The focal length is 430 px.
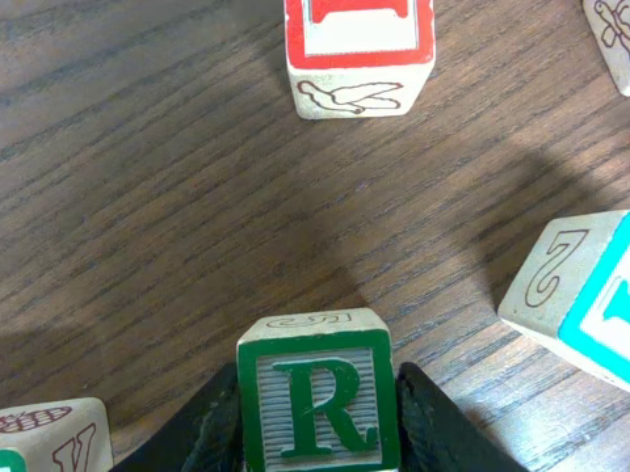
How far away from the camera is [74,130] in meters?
0.12

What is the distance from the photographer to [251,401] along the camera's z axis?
80mm

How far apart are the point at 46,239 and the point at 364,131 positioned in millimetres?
90

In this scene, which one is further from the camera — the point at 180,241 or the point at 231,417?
the point at 180,241

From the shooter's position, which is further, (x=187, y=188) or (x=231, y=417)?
(x=187, y=188)

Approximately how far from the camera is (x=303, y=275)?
0.11 metres

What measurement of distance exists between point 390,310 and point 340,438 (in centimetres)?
4.0

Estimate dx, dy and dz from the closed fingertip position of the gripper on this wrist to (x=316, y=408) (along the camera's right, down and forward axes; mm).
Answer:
(1, -2, -16)

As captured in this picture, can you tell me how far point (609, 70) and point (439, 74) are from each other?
45 millimetres

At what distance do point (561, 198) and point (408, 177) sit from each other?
0.04m

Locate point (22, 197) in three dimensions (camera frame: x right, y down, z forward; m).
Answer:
(-0.079, -0.011, 0.115)

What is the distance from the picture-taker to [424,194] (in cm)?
11.2

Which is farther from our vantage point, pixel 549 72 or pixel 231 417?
pixel 549 72

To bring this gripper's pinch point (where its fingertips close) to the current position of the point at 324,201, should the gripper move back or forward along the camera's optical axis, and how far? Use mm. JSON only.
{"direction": "forward", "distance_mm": 18}

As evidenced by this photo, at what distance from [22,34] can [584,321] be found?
155 millimetres

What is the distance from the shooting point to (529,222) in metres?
0.11

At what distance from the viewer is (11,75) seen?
0.384 feet

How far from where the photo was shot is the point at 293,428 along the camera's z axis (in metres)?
0.08

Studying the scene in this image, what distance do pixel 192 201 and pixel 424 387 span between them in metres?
0.07

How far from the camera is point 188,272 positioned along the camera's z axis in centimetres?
11.3

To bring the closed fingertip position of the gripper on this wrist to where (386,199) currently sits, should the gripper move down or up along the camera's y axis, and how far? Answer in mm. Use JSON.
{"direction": "up", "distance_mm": 43}

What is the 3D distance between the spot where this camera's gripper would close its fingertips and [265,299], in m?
0.03

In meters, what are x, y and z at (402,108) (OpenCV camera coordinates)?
(0.022, -0.032, 0.108)

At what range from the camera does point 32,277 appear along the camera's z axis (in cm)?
11.4

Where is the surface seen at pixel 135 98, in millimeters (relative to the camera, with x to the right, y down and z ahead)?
(-49, -37, 116)
